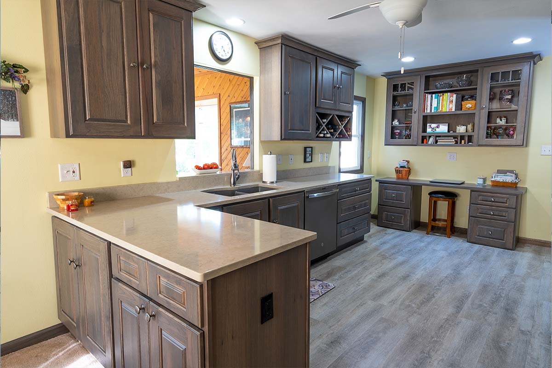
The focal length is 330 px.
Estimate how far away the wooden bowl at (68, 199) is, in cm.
209.6
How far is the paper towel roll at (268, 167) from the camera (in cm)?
355.7
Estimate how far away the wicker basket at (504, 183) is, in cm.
440.6
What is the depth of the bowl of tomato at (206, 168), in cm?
314.8
